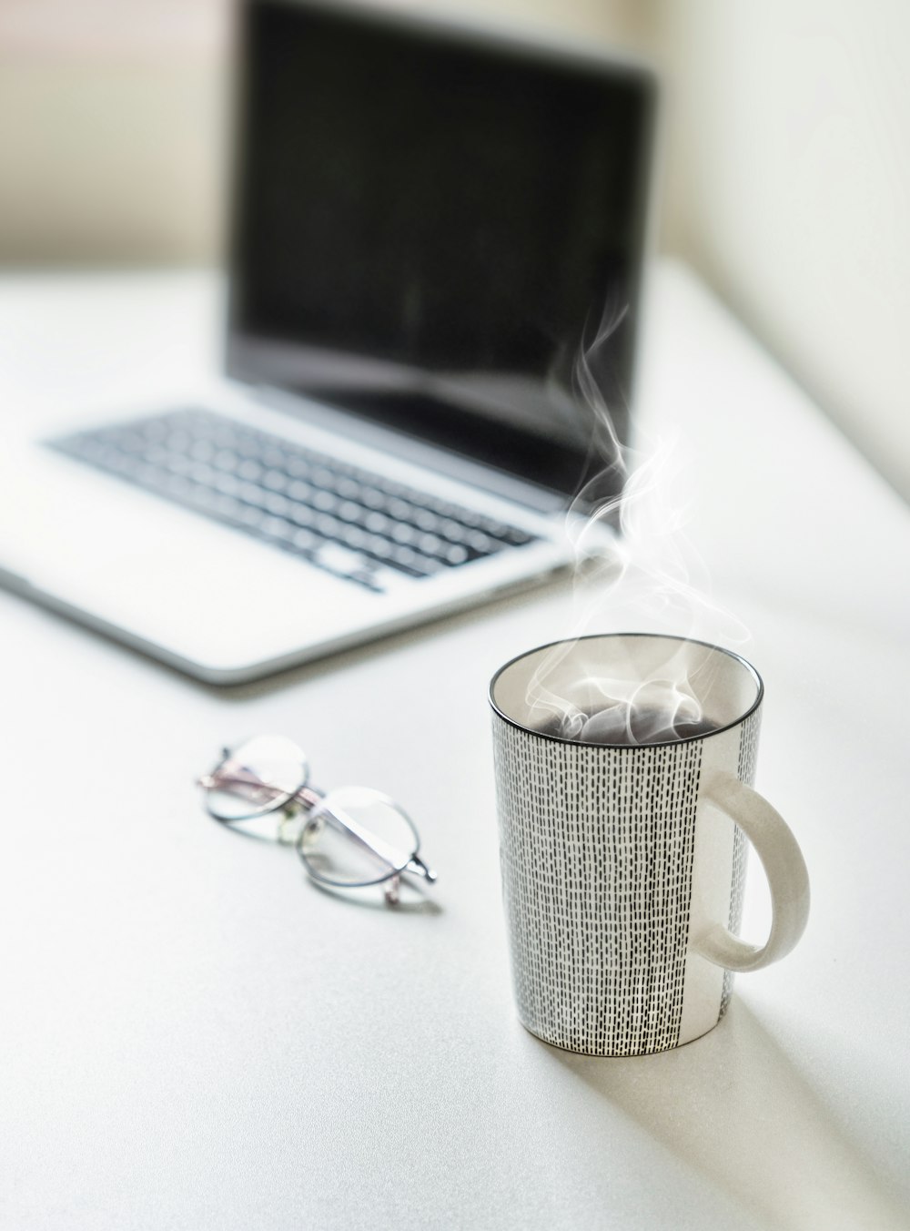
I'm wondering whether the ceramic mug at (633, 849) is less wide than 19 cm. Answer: Yes
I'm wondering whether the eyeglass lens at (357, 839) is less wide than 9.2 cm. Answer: Yes
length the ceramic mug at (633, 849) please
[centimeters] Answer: Around 13.4 cm
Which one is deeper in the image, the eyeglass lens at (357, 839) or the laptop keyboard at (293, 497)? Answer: The laptop keyboard
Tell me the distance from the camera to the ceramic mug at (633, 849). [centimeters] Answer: Around 67.4 cm
